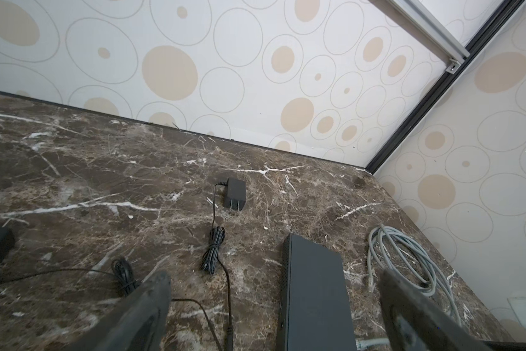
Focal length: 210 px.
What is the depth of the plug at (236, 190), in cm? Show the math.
True span: about 5.3 cm
Edge pixels: (233, 209), (238, 179)
Apparent span = sqrt((238 - 233)^2 + (209 - 179)^2) = 30 px
Depth = focal length * true span / apparent span = 210 * 5.3 / 30 = 37.1 cm
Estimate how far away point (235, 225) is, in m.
0.357
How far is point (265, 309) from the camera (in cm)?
28.0
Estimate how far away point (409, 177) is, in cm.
75.6
